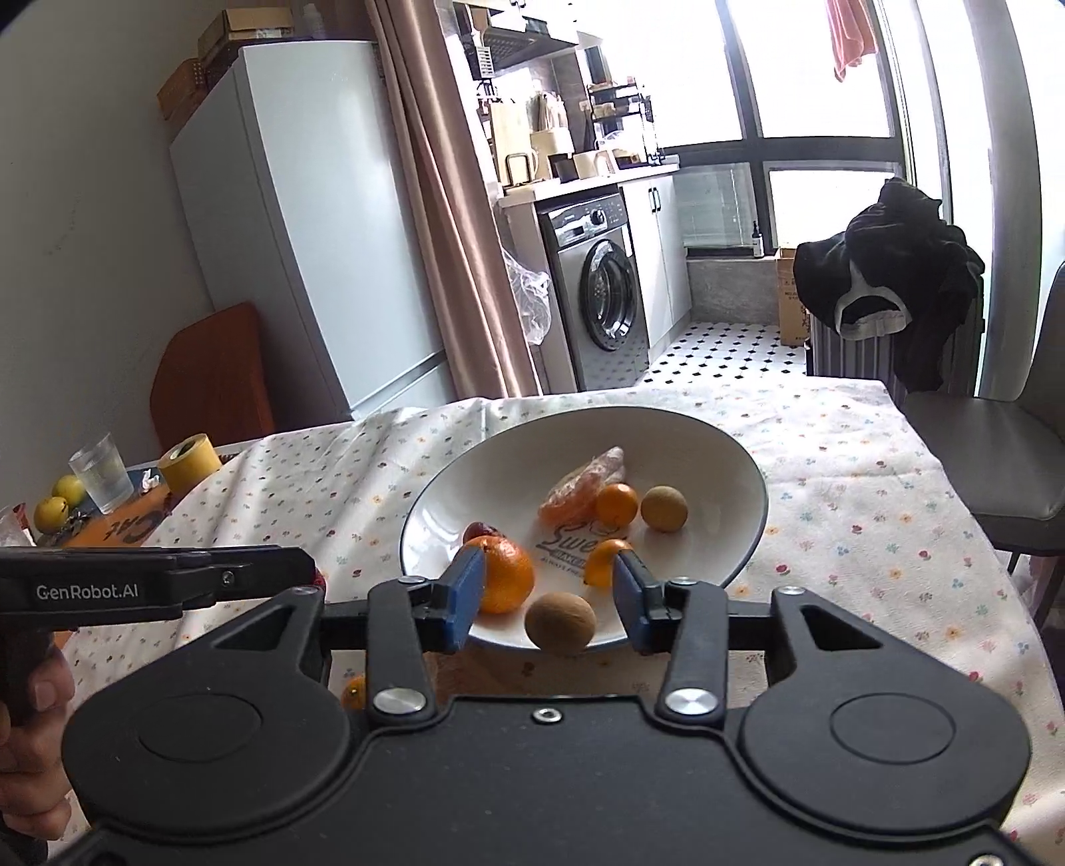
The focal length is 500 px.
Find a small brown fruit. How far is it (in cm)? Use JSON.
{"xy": [663, 509], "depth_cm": 27.0}
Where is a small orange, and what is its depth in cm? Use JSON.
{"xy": [508, 566], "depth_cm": 23.9}
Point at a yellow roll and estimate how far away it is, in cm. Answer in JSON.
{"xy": [190, 461], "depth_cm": 46.9}
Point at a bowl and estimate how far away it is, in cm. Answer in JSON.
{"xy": [504, 476], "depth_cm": 33.8}
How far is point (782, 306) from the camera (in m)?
2.101
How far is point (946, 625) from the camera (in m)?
0.170
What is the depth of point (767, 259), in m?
2.243
